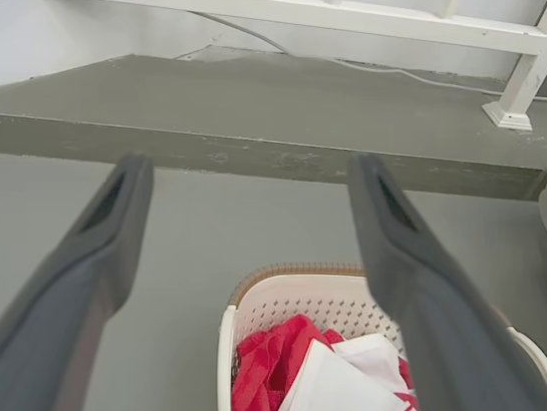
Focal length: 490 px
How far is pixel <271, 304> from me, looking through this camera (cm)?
53 centimetres

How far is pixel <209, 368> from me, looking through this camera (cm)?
57 centimetres

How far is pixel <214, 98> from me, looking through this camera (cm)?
84 centimetres

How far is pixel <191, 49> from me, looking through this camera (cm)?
100 centimetres

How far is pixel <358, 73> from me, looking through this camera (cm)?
101 centimetres

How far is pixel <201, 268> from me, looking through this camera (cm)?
66 centimetres

